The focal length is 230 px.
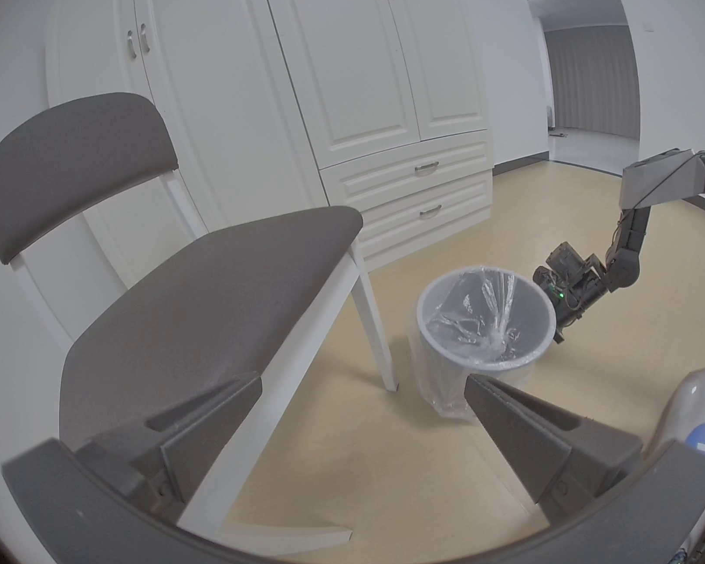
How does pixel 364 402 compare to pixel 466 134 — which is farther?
pixel 466 134

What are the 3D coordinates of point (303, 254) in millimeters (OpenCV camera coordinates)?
(-43, -24, 195)

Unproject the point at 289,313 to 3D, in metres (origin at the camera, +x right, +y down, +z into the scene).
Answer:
(-0.043, 0.022, 0.153)

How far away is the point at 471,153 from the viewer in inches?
31.30

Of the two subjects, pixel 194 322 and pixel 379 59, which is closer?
pixel 194 322

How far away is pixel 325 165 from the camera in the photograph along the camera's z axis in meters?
0.662

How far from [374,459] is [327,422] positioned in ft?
0.460

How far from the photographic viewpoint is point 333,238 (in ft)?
0.711

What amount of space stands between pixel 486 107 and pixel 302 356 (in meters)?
1.149

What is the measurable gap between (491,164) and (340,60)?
78.5cm

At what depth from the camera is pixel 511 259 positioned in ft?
2.433

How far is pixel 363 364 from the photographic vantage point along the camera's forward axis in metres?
0.593

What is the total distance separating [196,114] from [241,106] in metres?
0.133

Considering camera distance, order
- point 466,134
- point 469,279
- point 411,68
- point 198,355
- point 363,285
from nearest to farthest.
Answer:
point 198,355 → point 363,285 → point 469,279 → point 411,68 → point 466,134

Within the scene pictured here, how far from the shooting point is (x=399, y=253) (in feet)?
3.089

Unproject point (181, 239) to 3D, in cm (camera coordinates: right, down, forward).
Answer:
(-54.7, -12.9, 61.4)

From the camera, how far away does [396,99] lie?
616 mm

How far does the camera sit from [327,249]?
0.203 m

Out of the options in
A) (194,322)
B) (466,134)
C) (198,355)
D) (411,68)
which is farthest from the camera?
(466,134)

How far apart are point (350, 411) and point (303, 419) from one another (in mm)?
121

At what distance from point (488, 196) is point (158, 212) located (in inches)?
52.75

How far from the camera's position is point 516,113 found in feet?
4.381

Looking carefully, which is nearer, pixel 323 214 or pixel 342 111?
pixel 323 214
